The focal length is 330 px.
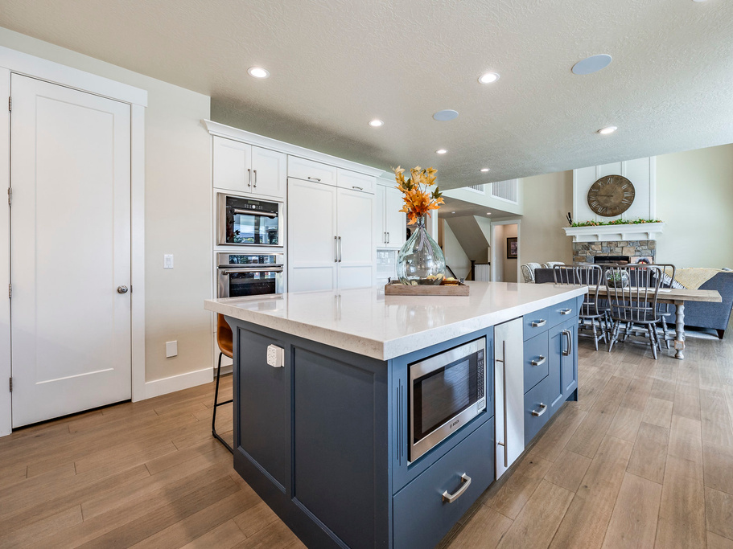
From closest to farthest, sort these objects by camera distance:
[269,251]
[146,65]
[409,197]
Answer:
[409,197] → [146,65] → [269,251]

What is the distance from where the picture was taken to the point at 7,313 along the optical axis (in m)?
2.02

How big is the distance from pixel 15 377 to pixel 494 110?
4.01 metres

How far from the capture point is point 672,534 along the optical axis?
1175mm

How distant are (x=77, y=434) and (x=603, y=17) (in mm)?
3888

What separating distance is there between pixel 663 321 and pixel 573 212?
5.89 meters

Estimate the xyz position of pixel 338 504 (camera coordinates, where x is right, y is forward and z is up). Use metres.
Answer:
(-0.09, 1.04, -0.72)

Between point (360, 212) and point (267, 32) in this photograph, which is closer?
point (267, 32)

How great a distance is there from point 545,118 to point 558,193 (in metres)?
7.00

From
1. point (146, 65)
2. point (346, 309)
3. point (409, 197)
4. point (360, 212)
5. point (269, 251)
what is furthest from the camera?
point (360, 212)

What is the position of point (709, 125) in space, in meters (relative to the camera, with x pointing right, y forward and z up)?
(3.40, 3.19, 1.47)

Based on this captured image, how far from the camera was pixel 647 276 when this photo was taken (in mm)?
3410

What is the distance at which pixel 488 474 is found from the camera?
1338 millimetres

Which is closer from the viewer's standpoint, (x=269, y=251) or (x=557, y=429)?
(x=557, y=429)

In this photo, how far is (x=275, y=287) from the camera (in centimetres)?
321

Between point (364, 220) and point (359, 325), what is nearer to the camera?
point (359, 325)

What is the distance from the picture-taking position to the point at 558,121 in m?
3.17

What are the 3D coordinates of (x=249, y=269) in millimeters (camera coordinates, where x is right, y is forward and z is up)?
(-1053, 3017, 45)

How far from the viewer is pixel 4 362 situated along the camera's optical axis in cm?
202

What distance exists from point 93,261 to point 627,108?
4.45 meters

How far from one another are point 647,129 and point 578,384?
274 cm

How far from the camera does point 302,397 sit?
115 cm

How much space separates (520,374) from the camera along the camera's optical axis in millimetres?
1460
